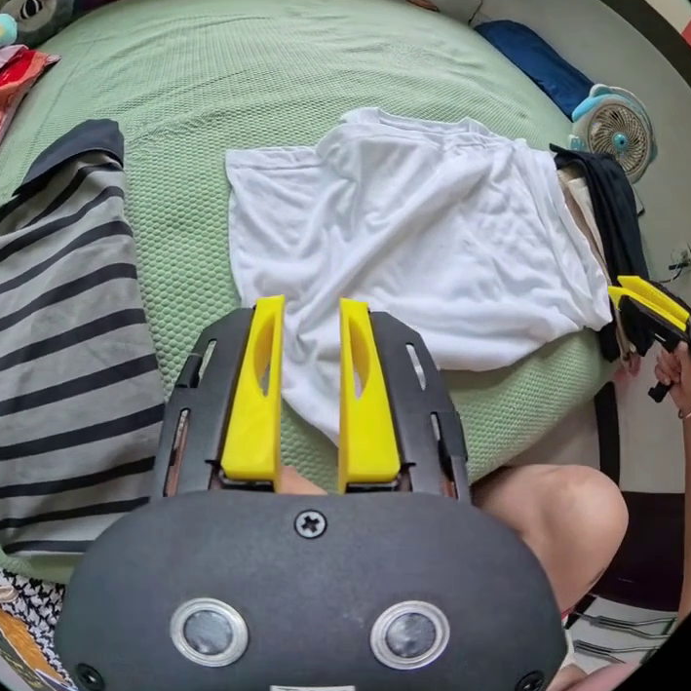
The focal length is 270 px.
the spot at pixel [214, 496] depth value = 5.1 centimeters
the spot at pixel [542, 287] camera range = 38.1 centimeters
depth reading for the spot at pixel [403, 104] = 36.7 centimeters
